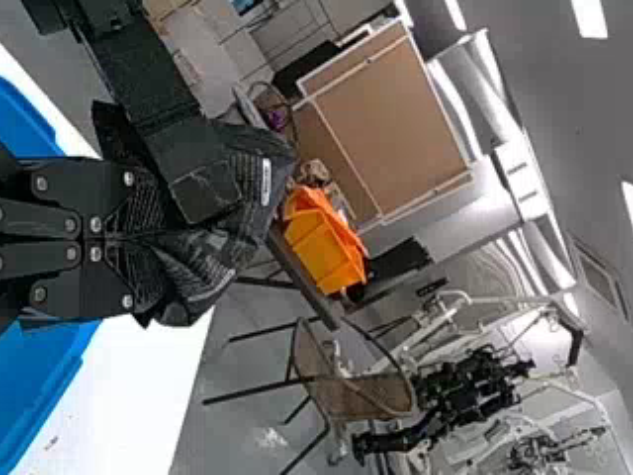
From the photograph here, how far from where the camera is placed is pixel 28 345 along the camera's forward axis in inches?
14.92

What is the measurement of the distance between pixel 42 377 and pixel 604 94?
12.114ft

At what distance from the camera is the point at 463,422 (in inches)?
116.73

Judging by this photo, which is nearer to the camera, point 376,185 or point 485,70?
point 376,185

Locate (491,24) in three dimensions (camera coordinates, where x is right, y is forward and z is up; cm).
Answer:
(163.3, 397.6, 198.8)

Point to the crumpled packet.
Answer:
(262, 202)

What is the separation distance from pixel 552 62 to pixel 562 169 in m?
1.154

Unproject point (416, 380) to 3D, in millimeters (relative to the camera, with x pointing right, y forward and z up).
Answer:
(691, 2971, -993)

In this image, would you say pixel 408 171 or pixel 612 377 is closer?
pixel 408 171

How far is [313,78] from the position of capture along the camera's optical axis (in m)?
3.291

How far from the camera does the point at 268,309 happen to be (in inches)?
116.96

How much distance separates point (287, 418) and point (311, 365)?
63.2 centimetres

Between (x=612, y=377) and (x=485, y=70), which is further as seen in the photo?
(x=612, y=377)

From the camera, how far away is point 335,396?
1901 millimetres

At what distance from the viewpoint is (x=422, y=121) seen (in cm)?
348.7

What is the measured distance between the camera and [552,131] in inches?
156.64

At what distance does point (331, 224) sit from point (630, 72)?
2.538 metres

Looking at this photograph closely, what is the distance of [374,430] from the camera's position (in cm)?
343.7
